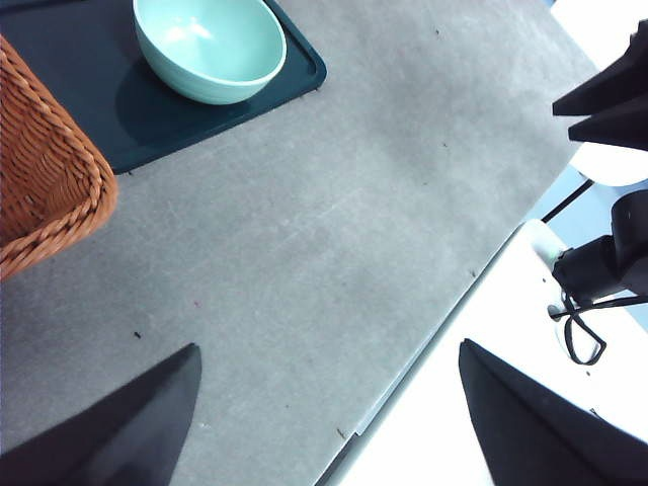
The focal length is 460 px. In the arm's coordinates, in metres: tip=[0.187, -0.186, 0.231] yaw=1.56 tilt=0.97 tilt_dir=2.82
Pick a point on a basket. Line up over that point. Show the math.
Basket: at (57, 181)
Where the gripper would land: (197, 452)
Gap right in the image ≈ -0.113 m
Gap up in the image ≈ 0.139 m
Image right, in the arm's axes = (cos(yaw), sin(yaw)) = (cos(1.56), sin(1.56)) = (0.011, 1.000)
Image up, in the arm's axes = (-sin(yaw), cos(yaw)) = (-1.000, 0.011)
Move = gap right × image right + gap up × image up = -0.113 × (0.011, 1.000) + 0.139 × (-1.000, 0.011) = (-0.140, -0.111) m
Target = tip + move = (0.187, -0.186) + (-0.140, -0.111) = (0.047, -0.297) m
Distance to move = √((-0.140)² + (-0.111)²) = 0.179 m
Lined up already (within 0.02 m)? 0.179 ≥ 0.02, so no
